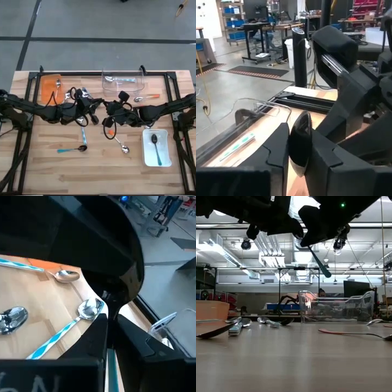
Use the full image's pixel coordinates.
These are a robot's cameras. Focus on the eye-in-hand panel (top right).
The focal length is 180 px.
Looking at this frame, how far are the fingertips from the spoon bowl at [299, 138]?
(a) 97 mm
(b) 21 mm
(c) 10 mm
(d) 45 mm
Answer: (b) 21 mm
